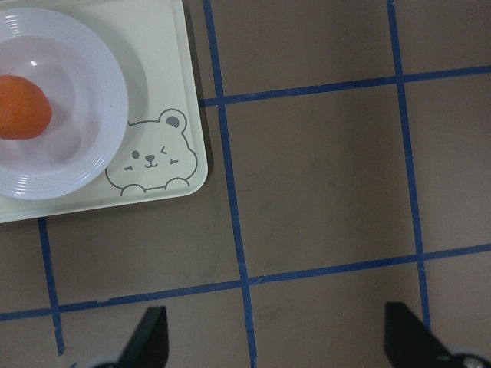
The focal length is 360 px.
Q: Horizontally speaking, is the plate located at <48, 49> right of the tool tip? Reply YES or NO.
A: NO
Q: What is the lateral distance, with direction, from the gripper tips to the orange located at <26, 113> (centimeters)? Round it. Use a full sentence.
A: Lining my fingers up with the orange located at <26, 113> takes a sideways move of 25 centimeters to the left.
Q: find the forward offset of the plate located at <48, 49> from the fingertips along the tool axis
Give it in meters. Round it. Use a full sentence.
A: Along where the gripper points, the separation between its tips and the plate located at <48, 49> is 0.29 meters.
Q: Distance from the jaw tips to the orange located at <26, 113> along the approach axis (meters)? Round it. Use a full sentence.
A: In the pointing direction, the distance still to close between the jaws and the orange located at <26, 113> is 0.24 meters.
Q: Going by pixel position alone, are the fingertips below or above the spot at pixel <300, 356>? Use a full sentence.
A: The fingertips appear above the spot at pixel <300, 356> in the picture.
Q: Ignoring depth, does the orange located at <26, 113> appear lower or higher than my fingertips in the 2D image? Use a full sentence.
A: In the 2D image, the orange located at <26, 113> appears higher than the fingertips.
